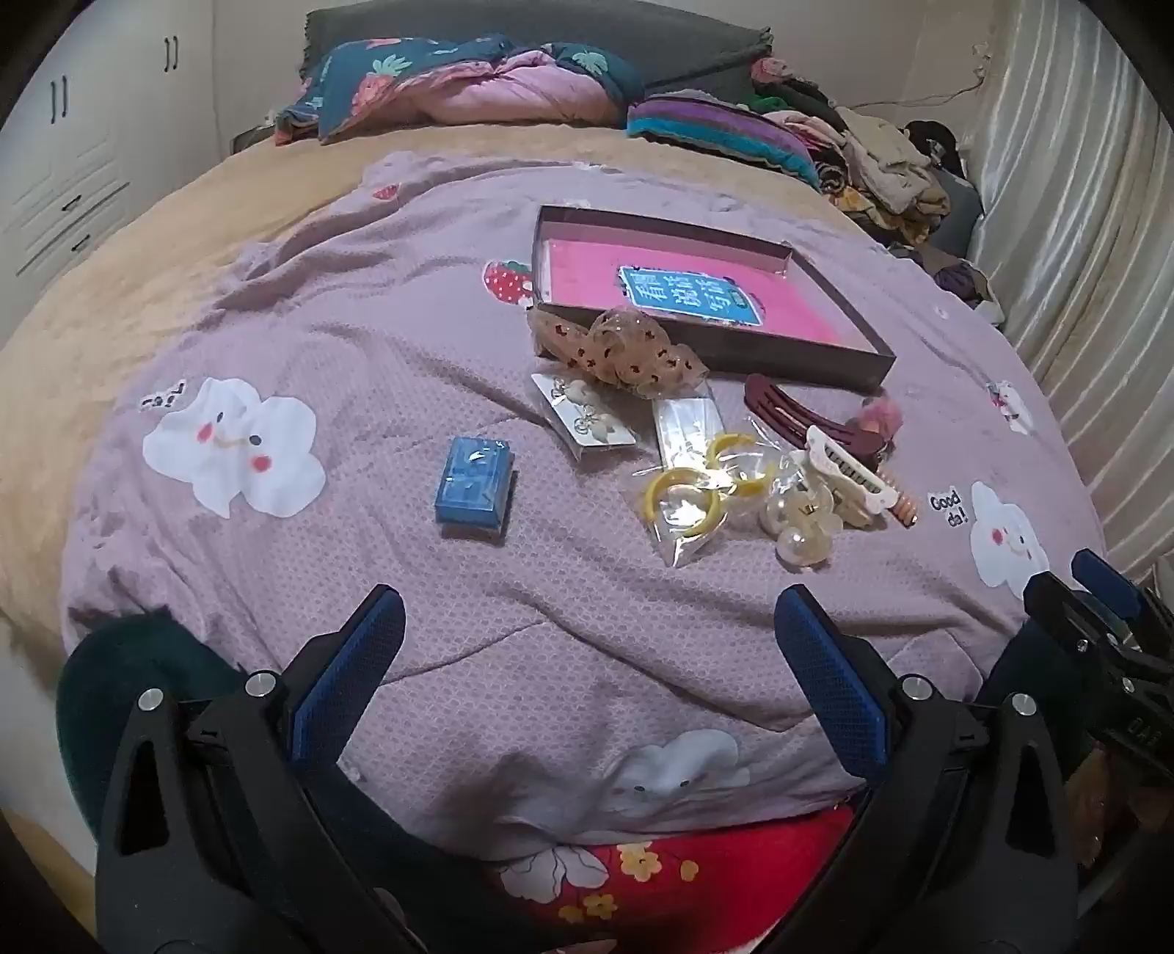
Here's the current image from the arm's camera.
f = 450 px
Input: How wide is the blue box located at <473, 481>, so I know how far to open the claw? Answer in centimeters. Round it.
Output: 3 cm
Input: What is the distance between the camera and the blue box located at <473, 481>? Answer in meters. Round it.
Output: 0.21 m
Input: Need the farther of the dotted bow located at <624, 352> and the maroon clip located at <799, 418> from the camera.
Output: The maroon clip
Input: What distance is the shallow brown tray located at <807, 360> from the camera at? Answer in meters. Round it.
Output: 0.31 m
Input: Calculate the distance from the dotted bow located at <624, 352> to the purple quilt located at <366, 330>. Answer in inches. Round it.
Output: 7 in
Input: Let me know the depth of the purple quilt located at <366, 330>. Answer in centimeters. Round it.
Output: 28 cm
